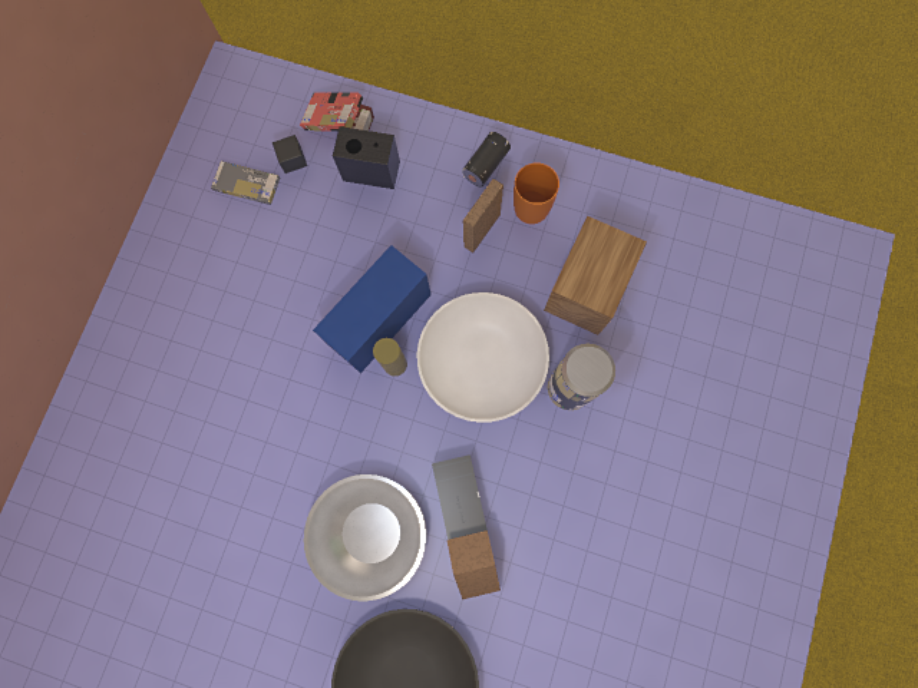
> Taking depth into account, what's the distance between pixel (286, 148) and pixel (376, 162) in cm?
Approximately 13 centimetres.
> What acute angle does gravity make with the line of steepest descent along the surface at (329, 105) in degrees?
Approximately 64 deg.
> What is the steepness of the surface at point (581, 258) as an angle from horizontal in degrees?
Approximately 0 deg.
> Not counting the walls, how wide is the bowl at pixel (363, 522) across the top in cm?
Approximately 12 centimetres.
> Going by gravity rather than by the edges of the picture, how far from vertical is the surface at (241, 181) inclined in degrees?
Approximately 90 deg.
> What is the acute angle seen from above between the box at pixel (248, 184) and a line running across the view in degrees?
Approximately 15 deg.
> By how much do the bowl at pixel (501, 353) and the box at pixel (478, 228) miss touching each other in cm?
Approximately 6 centimetres.
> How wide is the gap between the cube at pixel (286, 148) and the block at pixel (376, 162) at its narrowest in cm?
Approximately 5 centimetres.
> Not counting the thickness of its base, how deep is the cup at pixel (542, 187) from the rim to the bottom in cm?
Approximately 7 centimetres.
